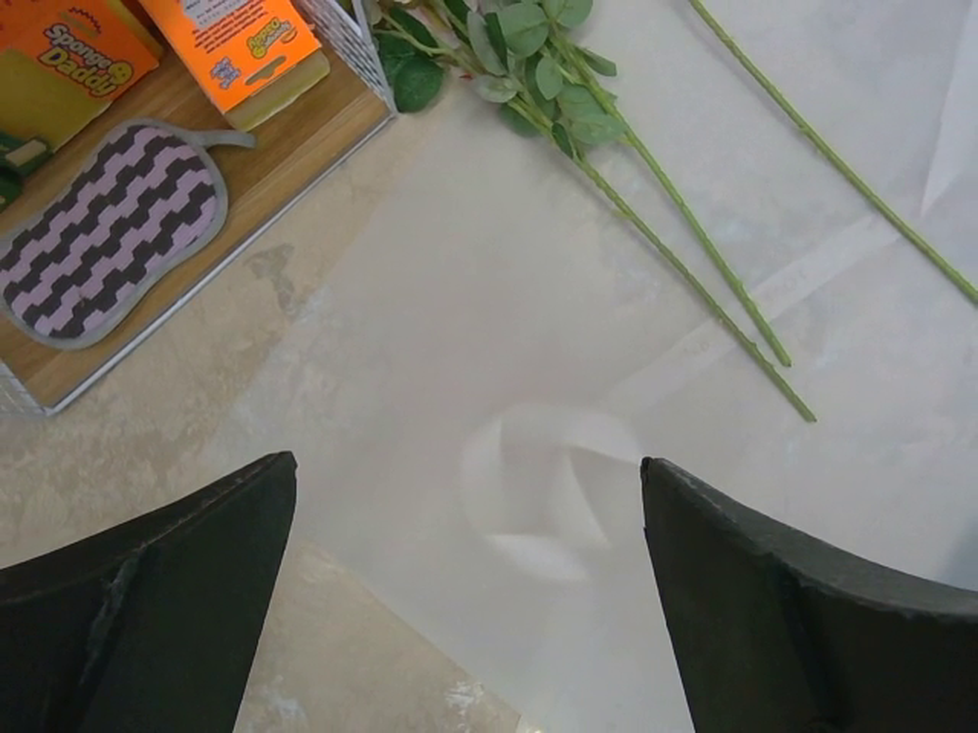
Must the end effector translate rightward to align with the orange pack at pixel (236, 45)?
no
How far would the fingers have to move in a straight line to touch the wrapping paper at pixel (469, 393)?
~0.235 m
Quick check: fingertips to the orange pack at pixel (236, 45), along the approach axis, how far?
~0.288 m
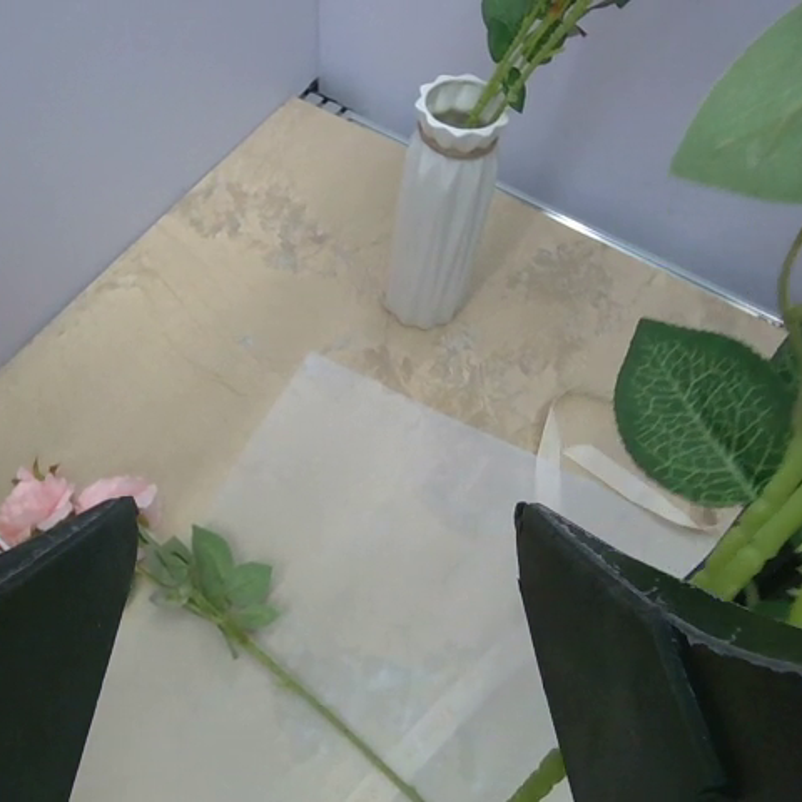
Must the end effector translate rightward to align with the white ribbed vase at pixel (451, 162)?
yes
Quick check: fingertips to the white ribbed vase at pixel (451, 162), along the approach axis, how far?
~0.388 m
